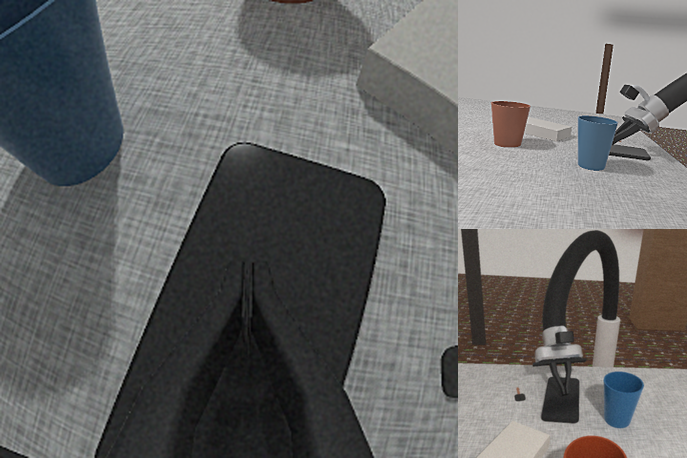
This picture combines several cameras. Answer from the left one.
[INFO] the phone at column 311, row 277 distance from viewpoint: 13 centimeters
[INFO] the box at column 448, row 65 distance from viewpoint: 14 centimeters
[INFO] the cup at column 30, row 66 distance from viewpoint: 8 centimeters
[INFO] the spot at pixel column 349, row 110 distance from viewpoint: 17 centimeters
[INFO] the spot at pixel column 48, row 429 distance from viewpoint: 11 centimeters
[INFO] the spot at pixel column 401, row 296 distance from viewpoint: 13 centimeters
